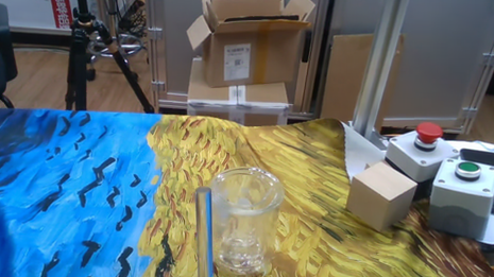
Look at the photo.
Hey, how wide's the wooden block at (381, 189)? -> 90 mm wide.
